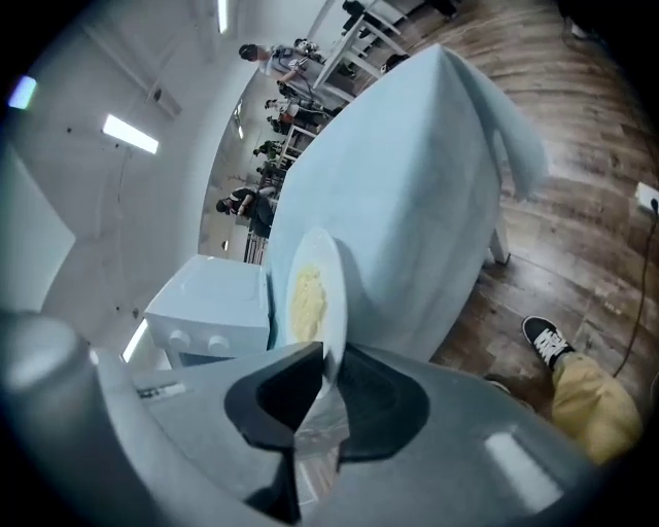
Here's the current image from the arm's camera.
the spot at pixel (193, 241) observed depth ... 283cm
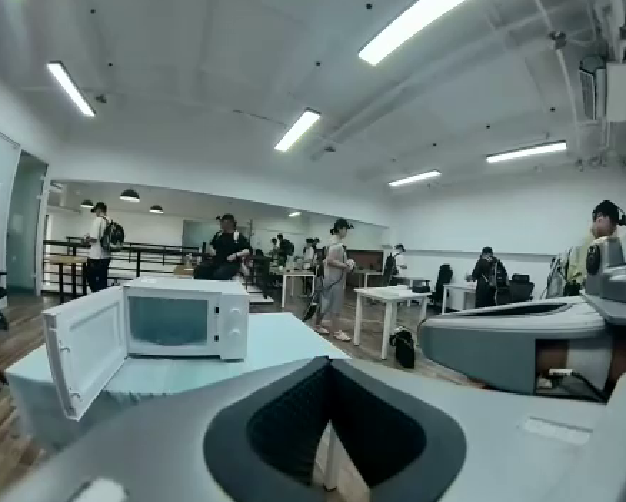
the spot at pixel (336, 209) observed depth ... 517cm
